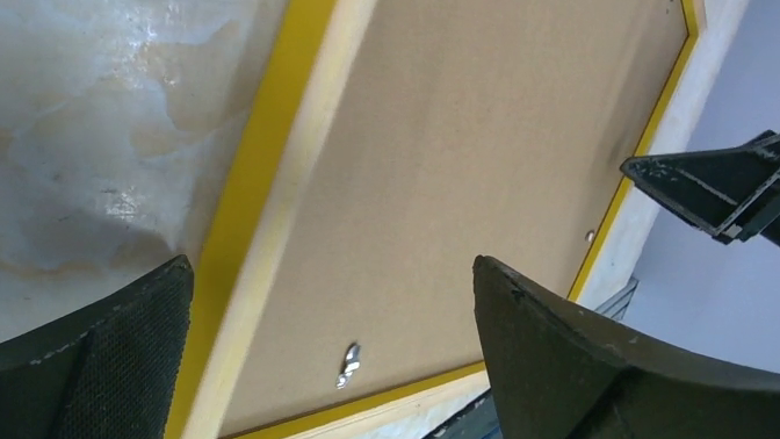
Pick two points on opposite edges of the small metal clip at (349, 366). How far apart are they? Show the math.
Physical span ≈ 2.3 cm
Endpoints: (344, 387), (357, 343)
Span in pixels = √((357 − 344)² + (387 − 343)²) = 46 px
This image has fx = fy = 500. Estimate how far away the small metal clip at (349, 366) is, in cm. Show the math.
Depth = focal length × physical span / span in pixels = 500 × 2.3 / 46 = 25.0 cm
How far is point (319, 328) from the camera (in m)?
0.211
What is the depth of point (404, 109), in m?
0.198
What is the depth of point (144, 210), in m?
0.140
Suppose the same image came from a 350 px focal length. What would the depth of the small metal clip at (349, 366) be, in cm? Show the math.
Depth = focal length × physical span / span in pixels = 350 × 2.3 / 46 = 17.5 cm
